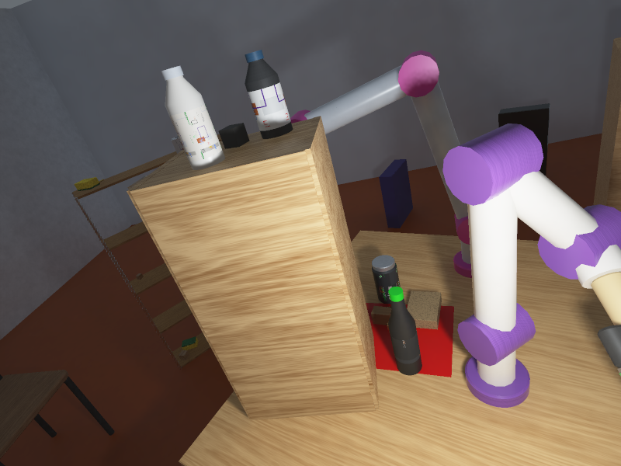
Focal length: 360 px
1. which one closer to camera, the block @ (380, 314) or the bottle @ (266, 97)?
the bottle
2. For the log: distance between the jar @ (385, 276) and the block @ (380, 314)?
The distance is about 107 millimetres.
3. Depth reading at the jar @ (385, 276)?
That's 1020 millimetres.
4. Depth reading at the spot at pixel (223, 391)?
That's 1936 millimetres.
5. Work out how far the spot at pixel (338, 259) is from the spot at pixel (223, 391).
The distance is about 1635 millimetres.
6. What is the distance between the camera and the spot at pixel (393, 212)?
Around 2862 millimetres.
7. Is it the case that the spot at pixel (231, 153) lies farther from the camera than the spot at pixel (468, 370)? Write 1 for yes and 0 for no.
0
